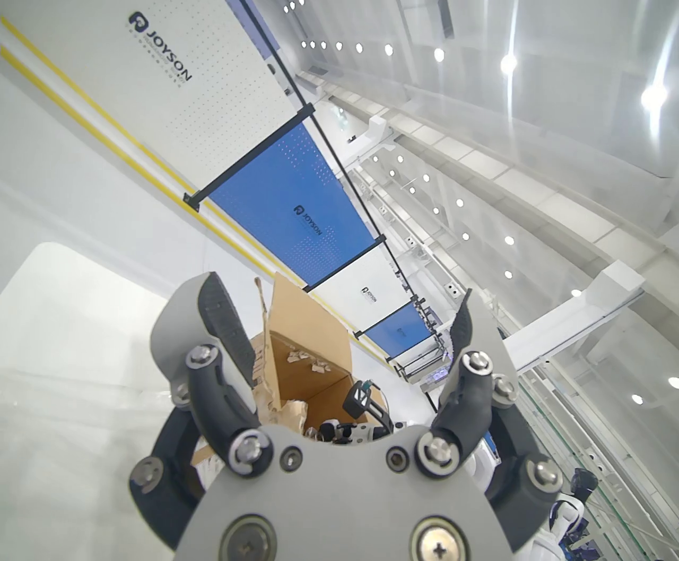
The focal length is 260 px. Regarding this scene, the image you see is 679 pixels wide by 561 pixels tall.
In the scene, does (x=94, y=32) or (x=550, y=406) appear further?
(x=550, y=406)

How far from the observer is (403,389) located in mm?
4837

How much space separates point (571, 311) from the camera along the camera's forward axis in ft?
20.825

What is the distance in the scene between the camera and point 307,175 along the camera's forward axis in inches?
83.95

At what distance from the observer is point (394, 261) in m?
3.177

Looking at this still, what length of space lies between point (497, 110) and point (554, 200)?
10.957 ft

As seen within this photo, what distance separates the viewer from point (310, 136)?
193.5 centimetres

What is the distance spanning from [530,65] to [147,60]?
868.9 cm

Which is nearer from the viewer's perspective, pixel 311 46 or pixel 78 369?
pixel 78 369

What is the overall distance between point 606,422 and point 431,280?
704.5 cm

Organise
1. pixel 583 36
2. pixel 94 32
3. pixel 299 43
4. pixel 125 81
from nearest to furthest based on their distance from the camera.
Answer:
pixel 94 32 < pixel 125 81 < pixel 583 36 < pixel 299 43

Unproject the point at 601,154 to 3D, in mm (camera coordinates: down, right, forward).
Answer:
(-3108, 6276, 5688)

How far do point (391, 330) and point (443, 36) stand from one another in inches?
374.34

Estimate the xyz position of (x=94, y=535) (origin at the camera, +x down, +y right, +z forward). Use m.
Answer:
(0.256, -0.254, 0.219)

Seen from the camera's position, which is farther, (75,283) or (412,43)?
(412,43)

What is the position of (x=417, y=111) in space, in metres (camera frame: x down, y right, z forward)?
(-7.258, 3.034, 10.672)

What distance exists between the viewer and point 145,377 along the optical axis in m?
0.360

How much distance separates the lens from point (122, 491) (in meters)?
0.262

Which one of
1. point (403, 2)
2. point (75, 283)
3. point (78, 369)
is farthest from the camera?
point (403, 2)

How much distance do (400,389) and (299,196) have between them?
3.899 meters

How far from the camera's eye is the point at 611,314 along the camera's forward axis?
5.874 m

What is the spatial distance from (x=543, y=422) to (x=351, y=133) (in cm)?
1428.3

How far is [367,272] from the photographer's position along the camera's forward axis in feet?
10.364
